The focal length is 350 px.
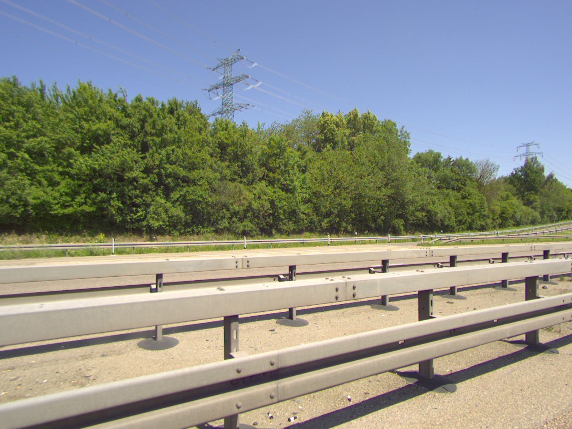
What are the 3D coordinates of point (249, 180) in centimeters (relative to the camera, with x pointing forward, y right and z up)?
(3758, -397, 350)

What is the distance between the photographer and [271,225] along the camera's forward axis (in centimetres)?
3753

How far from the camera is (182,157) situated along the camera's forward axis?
32316 mm

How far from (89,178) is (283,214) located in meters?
19.5

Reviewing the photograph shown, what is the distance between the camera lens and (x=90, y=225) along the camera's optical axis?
1028 inches

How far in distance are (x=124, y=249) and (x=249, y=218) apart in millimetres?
13931

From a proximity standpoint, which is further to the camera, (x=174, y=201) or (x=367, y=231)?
(x=367, y=231)

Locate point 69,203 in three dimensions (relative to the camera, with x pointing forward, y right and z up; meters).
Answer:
(25.99, -16.55, 0.83)

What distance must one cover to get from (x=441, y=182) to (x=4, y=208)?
6580 cm

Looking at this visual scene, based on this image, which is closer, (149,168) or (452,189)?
(149,168)

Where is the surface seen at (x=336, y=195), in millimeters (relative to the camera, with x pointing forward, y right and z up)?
(41877, 5910, 2101)

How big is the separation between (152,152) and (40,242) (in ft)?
38.0

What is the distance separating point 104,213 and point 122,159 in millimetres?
4252

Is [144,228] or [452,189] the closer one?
[144,228]

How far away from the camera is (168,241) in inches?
980

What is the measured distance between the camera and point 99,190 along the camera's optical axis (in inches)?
969

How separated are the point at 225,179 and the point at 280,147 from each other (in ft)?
29.0

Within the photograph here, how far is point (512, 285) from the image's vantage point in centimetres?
851

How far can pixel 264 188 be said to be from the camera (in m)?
36.7

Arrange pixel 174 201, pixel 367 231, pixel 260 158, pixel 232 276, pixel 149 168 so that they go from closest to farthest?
pixel 232 276, pixel 149 168, pixel 174 201, pixel 260 158, pixel 367 231

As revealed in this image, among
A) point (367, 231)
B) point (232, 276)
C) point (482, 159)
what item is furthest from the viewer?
point (482, 159)

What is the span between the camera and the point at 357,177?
4387 cm

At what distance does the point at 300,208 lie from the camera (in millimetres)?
39886
